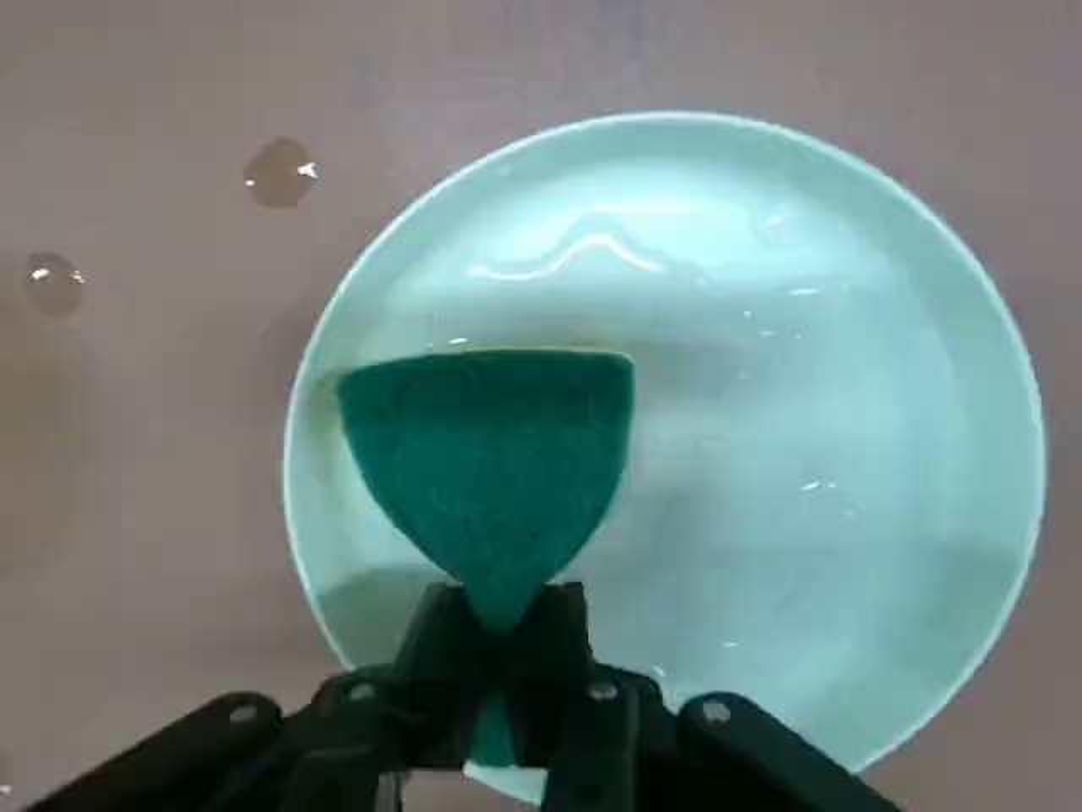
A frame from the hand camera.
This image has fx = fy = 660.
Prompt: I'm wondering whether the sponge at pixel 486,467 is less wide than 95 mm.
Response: yes

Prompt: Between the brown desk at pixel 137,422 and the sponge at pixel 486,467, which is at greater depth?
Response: The brown desk is farther.

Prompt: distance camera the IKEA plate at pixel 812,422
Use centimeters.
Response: Roughly 16.8 cm from the viewpoint.

